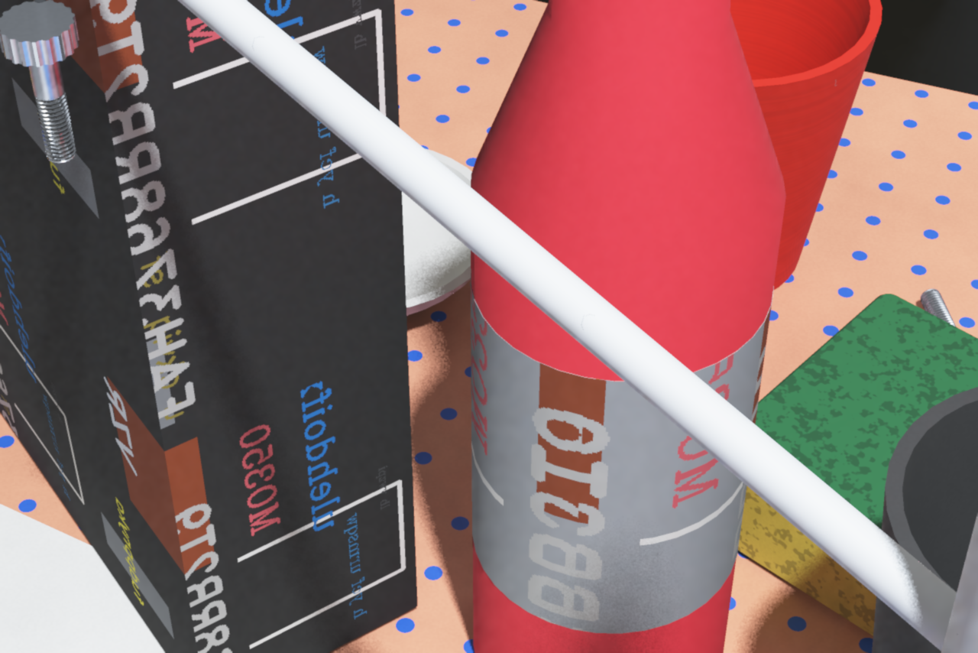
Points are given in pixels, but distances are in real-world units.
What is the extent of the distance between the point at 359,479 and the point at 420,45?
0.843ft

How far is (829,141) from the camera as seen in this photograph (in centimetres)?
50.6

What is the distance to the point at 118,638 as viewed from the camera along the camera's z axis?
450 millimetres

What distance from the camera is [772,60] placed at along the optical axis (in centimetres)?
54.8

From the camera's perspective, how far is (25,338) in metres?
0.443

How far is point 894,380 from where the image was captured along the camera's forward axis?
0.468m

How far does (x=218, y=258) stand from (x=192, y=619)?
0.318 feet

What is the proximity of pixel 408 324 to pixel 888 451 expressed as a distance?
0.486ft

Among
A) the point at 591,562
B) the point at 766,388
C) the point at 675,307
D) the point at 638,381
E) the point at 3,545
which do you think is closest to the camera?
the point at 638,381

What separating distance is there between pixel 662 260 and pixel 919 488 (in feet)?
0.220

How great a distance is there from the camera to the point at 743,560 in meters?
0.470

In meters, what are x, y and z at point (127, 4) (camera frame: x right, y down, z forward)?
(-0.059, -0.053, 0.308)

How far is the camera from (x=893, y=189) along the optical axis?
580 millimetres

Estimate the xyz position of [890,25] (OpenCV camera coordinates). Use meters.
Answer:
(0.424, -0.318, 1.990)

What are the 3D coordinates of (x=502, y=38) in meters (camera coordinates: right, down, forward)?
(0.005, -0.098, 0.640)

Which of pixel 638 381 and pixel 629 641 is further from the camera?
pixel 629 641

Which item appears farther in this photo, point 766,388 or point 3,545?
point 766,388

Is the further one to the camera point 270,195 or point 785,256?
point 785,256

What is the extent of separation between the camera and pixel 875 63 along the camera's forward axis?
1938mm

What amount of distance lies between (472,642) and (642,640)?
59 mm

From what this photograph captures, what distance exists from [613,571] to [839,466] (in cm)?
8.3

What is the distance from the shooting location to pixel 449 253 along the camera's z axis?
0.550 m

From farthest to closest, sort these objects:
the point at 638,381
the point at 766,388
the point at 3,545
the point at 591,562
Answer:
the point at 766,388
the point at 3,545
the point at 591,562
the point at 638,381
